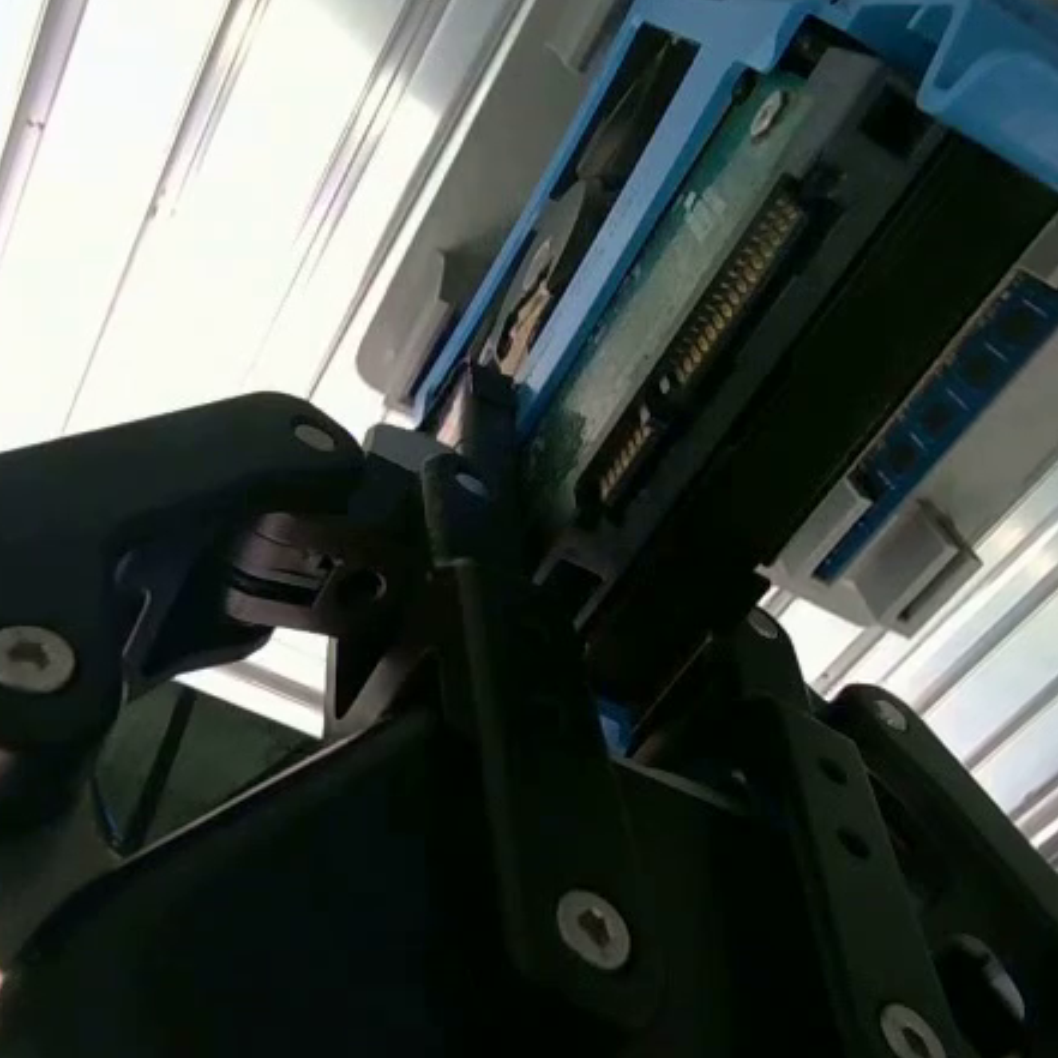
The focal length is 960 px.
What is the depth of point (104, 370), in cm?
29.5
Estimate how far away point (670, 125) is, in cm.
13.7
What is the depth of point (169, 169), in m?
0.264
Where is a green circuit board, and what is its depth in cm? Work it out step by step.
Location: (732, 178)
Opposite edges: (531, 504), (794, 78)
Apparent size = √((794 - 531)² + (504 - 78)²) = 501 px
True size ≈ 6.0 cm
Depth = focal length × true size / apparent size = 960 × 6.0 / 501 = 11.5 cm
